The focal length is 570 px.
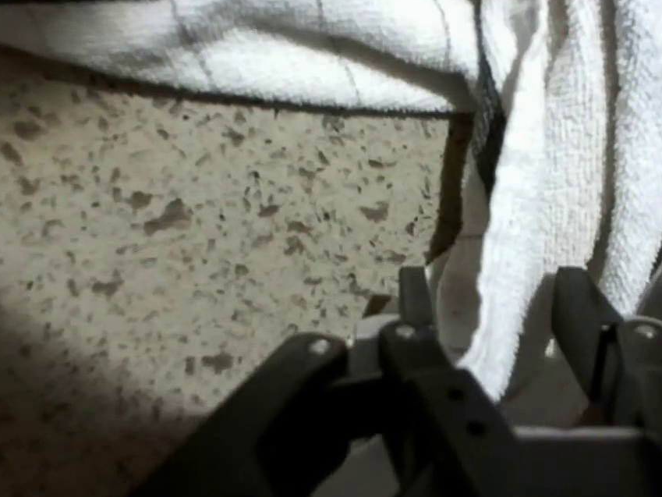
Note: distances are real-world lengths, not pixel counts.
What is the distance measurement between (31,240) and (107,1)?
0.240 feet

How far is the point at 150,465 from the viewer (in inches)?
7.91

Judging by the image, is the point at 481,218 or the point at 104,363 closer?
the point at 481,218

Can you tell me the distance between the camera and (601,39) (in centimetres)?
15.3

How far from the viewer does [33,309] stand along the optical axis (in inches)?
7.20

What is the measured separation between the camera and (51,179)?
0.571 feet

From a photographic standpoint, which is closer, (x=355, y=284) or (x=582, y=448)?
(x=582, y=448)

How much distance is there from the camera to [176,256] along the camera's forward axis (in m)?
0.184

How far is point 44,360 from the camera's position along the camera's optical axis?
0.187 metres

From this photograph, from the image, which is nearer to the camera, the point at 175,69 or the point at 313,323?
the point at 175,69

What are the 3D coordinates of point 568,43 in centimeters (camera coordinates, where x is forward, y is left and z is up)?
(15.6, -6.7, 5.8)

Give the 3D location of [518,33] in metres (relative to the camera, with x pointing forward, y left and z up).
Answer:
(0.160, -0.054, 0.062)

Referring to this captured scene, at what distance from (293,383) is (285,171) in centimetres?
8.9

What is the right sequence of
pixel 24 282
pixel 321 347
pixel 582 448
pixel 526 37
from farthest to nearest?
pixel 24 282, pixel 526 37, pixel 321 347, pixel 582 448

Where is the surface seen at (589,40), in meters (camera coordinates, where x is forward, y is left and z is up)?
(0.153, -0.072, 0.058)

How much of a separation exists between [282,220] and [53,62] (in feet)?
0.253

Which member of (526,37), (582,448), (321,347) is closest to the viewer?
(582,448)

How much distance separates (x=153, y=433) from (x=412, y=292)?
0.350ft

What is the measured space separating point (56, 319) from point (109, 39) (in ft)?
0.283

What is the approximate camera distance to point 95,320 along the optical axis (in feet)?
0.611

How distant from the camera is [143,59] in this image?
158 mm

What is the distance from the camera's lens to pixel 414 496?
0.083 meters

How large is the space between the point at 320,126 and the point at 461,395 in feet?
0.356
